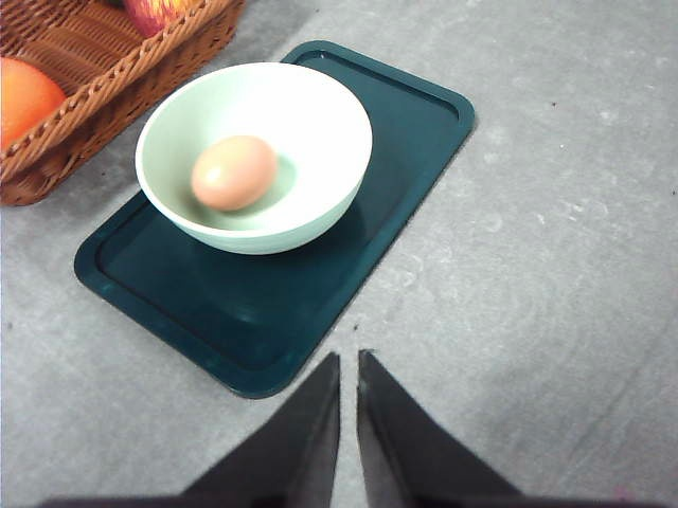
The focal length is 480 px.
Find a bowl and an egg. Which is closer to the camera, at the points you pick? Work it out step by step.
Bowl: at (298, 108), depth ~ 31.4 cm
Egg: at (234, 171), depth ~ 28.5 cm
Compare the depths: 28.5 < 31.4
Closer: egg
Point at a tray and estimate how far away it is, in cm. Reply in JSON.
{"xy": [248, 316], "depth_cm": 28.3}
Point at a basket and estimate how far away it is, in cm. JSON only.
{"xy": [113, 73], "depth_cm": 30.3}
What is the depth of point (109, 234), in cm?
31.2
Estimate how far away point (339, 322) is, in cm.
28.4
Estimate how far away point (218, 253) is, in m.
0.307
